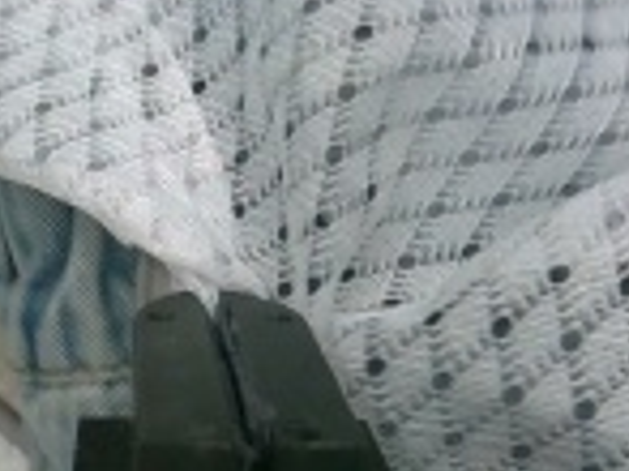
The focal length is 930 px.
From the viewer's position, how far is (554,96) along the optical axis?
0.450ft

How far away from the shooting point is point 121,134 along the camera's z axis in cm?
12.5

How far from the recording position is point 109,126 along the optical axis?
125 mm

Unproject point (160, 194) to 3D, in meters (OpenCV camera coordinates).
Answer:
(-0.020, -0.005, 0.121)

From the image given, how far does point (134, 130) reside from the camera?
0.413ft

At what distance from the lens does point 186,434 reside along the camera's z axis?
77 mm

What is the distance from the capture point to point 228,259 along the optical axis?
12.1 centimetres

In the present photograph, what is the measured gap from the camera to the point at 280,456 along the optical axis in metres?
0.077

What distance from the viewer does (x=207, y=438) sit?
7.7 centimetres

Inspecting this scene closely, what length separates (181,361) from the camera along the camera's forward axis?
0.090 meters
